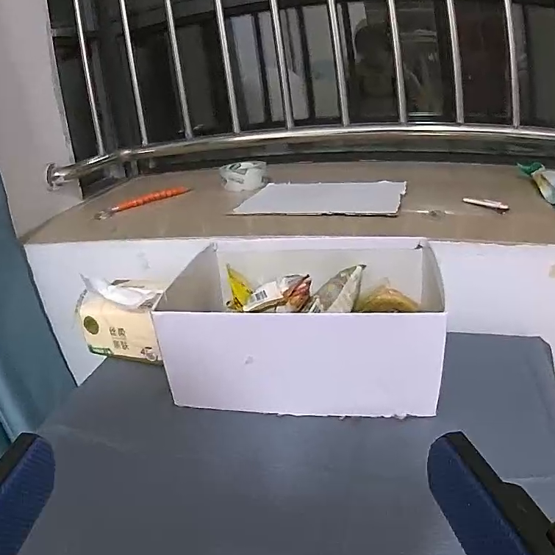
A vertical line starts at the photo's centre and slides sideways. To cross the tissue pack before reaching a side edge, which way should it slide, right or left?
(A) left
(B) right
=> (A) left
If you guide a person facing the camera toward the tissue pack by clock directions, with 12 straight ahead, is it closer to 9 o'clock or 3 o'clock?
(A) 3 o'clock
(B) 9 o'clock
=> (A) 3 o'clock
